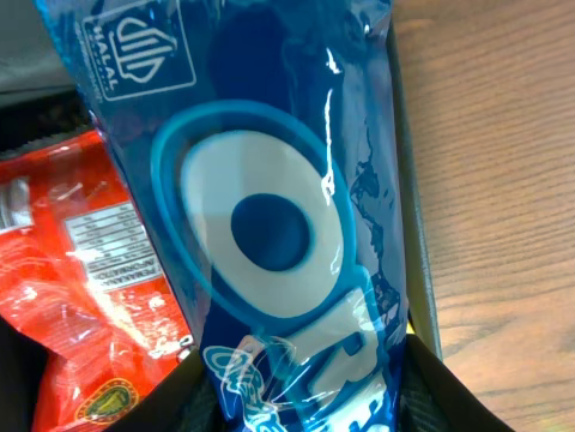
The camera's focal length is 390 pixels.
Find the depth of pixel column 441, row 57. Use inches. 7.0 inches.
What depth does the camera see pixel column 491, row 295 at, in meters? 0.229 meters.
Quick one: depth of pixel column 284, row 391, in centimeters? 6.6 centimeters.
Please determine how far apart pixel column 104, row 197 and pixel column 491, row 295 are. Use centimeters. 21.6 centimeters.
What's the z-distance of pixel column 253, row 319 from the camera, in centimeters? 6.2 centimeters.
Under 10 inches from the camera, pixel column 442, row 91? Yes.
